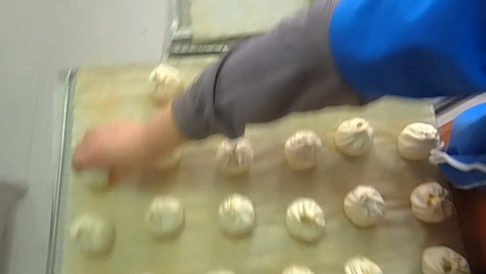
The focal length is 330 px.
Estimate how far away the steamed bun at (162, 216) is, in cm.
46.3
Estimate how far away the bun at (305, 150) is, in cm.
47.6
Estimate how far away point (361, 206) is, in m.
0.440
